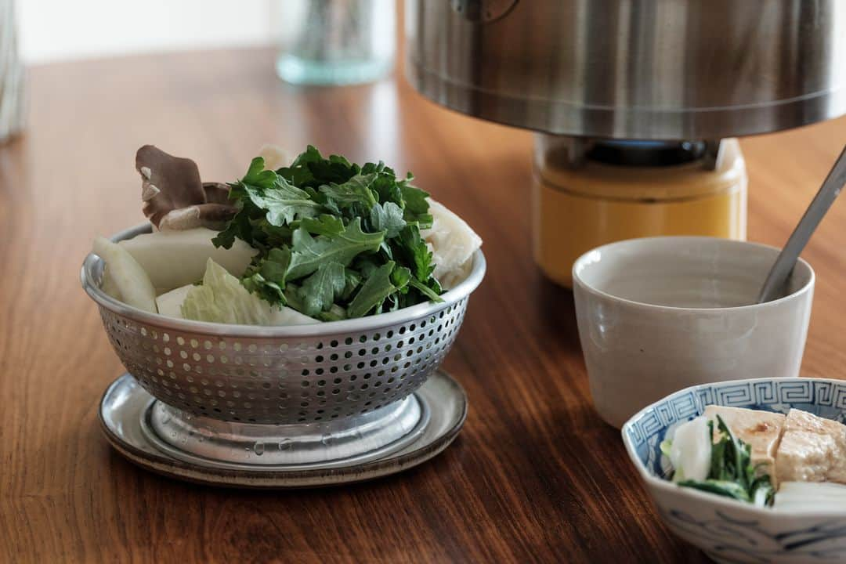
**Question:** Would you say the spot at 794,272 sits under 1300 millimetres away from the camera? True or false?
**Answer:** true

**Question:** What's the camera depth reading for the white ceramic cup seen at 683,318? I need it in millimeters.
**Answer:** 829 millimetres

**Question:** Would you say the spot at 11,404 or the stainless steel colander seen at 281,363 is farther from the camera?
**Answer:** the spot at 11,404

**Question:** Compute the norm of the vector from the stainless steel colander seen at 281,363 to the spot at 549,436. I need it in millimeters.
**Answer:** 161 millimetres

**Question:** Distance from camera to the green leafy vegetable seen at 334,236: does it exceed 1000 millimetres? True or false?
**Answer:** false

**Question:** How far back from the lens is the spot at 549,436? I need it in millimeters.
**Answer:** 883 millimetres

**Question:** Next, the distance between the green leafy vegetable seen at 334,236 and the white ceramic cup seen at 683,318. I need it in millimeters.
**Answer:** 171 millimetres

